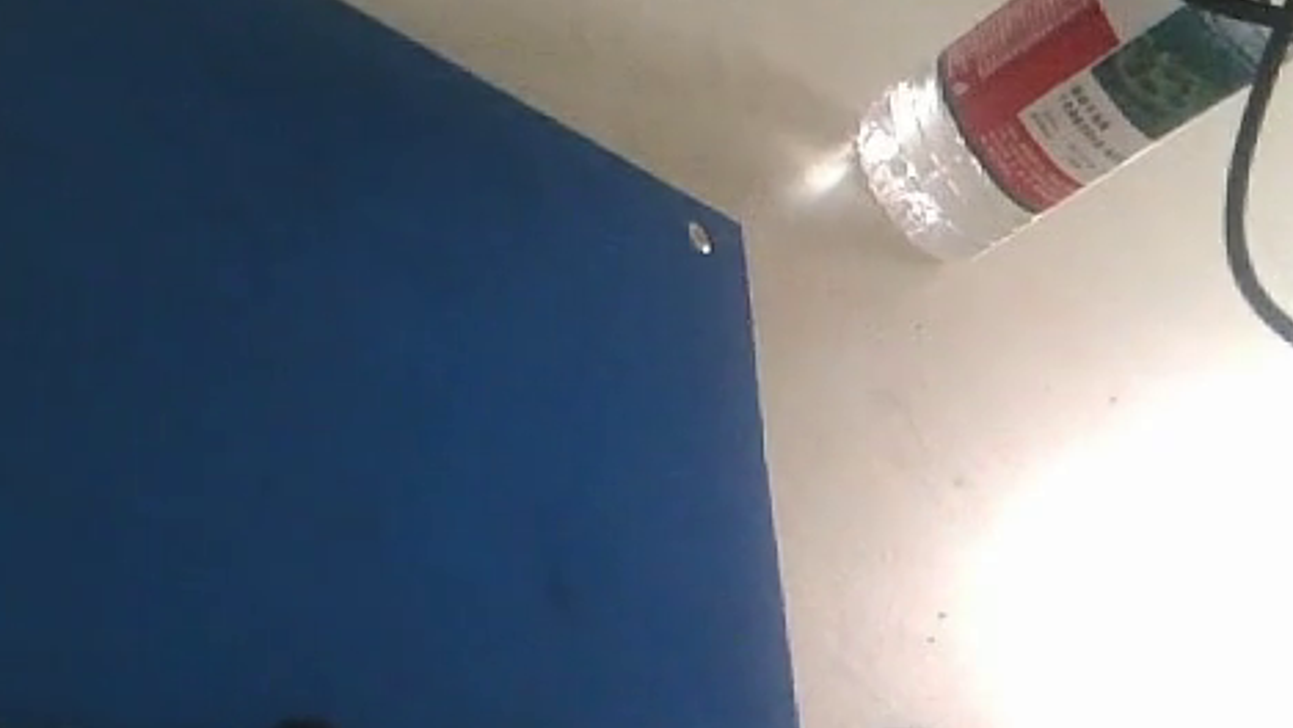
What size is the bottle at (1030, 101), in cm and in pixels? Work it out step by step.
Physical size ≈ 10.6 cm
Edges: (876, 200), (1183, 5)
Size in pixels = √((1183 - 876)² + (200 - 5)²) = 364 px
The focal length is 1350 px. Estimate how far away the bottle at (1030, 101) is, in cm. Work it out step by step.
Distance = focal length · physical size / size in pixels = 1350 · 10.6 / 364 = 39.3 cm
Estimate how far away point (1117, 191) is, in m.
0.64
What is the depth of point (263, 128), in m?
0.24
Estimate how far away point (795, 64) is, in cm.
44.6
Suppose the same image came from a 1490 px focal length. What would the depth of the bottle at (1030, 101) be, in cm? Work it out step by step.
Distance = focal length · physical size / size in pixels = 1490 · 10.6 / 364 = 43.4 cm
